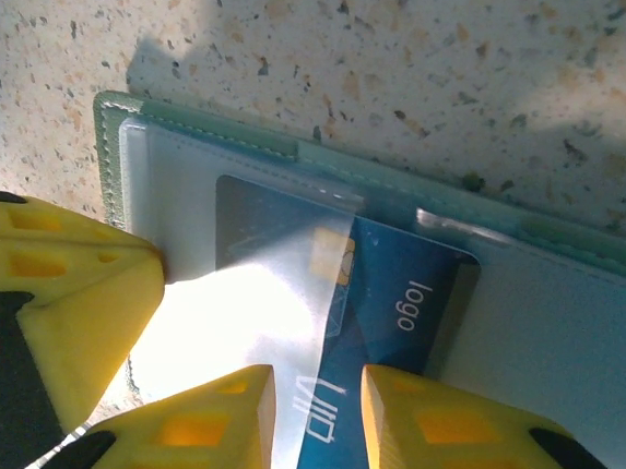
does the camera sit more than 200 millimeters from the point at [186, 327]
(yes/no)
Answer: no
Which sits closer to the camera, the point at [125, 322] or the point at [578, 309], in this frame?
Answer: the point at [578, 309]
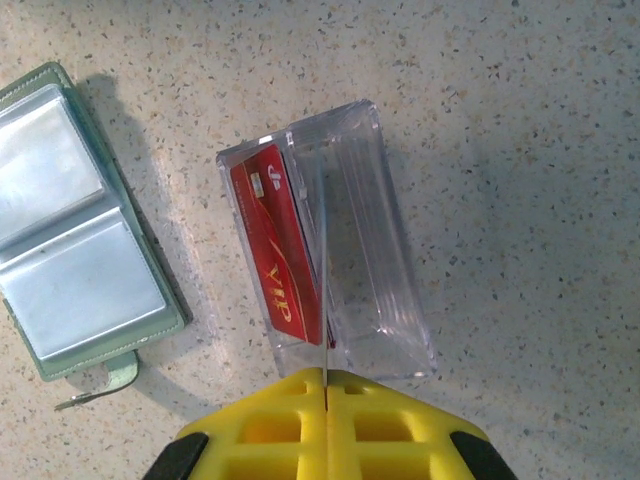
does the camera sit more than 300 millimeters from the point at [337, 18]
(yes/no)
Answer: no
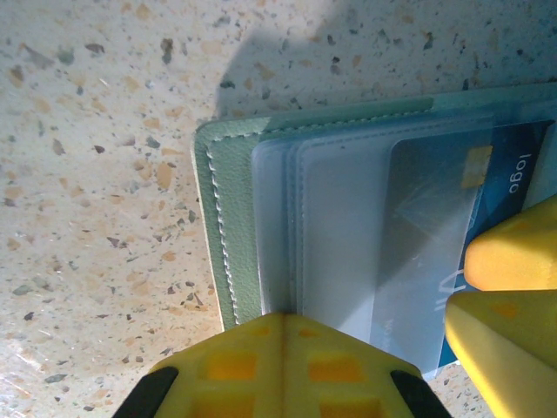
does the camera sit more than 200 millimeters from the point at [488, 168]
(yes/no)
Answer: no
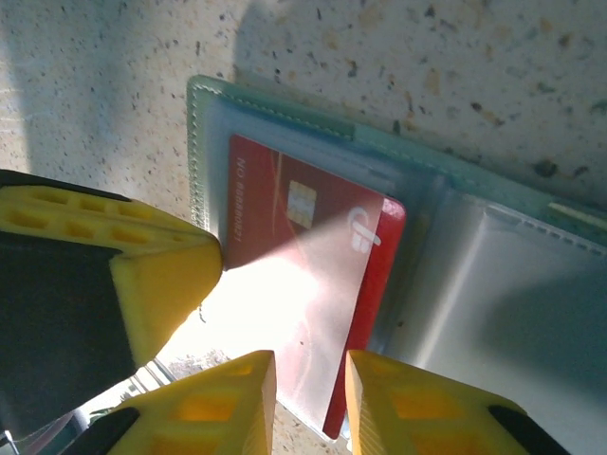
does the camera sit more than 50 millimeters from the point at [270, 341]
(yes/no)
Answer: yes
